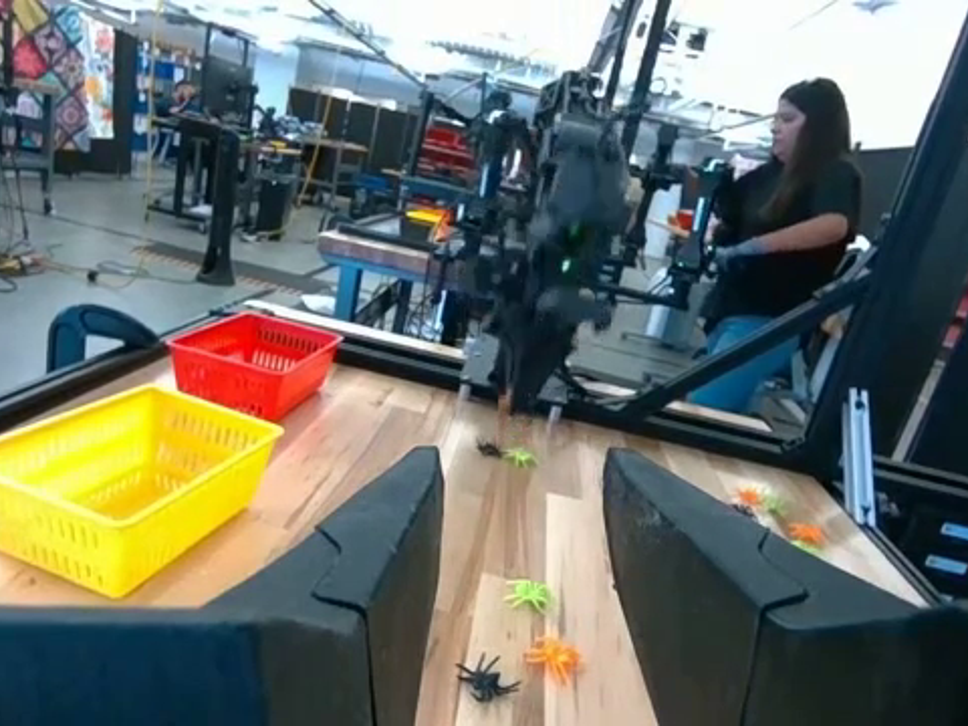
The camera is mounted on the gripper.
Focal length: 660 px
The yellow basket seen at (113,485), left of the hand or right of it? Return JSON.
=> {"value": "left"}
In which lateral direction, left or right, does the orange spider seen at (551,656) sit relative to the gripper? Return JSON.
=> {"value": "right"}
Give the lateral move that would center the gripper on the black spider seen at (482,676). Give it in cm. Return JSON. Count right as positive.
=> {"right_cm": -0.4}
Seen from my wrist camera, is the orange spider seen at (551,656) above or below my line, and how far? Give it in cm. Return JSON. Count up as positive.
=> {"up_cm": -22.8}
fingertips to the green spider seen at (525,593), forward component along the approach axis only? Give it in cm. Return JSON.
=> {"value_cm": 25.5}
